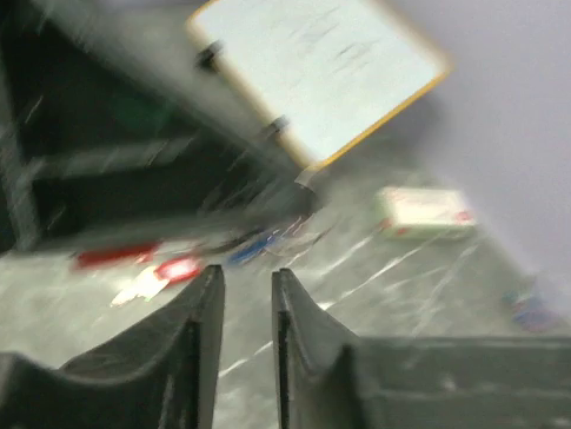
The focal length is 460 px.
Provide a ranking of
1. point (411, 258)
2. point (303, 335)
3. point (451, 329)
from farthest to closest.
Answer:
point (411, 258) → point (451, 329) → point (303, 335)

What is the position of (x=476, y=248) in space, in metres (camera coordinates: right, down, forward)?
(0.246, 0.043, 0.607)

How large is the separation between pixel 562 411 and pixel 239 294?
422 mm

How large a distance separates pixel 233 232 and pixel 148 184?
0.028 meters

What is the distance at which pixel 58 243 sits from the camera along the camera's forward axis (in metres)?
0.125

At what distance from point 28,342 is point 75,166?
291 millimetres

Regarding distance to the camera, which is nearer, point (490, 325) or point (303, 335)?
point (303, 335)

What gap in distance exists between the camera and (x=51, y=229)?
0.408 feet

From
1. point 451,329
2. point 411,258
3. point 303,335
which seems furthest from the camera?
point 411,258

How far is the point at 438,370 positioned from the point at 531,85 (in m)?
0.615

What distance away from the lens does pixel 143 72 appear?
12.2cm

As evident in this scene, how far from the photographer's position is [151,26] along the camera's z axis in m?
0.654

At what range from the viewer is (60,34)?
4.79 inches

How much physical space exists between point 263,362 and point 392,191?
0.864ft

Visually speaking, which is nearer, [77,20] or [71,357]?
[77,20]

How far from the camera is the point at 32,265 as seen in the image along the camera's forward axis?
388mm

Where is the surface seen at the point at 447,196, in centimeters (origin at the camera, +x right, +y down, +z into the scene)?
(20.2, -2.3, 58.7)

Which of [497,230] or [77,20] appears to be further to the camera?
[497,230]

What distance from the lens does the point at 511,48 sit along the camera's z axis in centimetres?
55.9

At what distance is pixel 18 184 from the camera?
0.117 m

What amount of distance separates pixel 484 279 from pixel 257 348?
31.6 cm

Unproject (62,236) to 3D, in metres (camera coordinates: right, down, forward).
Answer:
(-0.062, 0.006, 0.126)

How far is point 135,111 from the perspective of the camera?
0.421ft
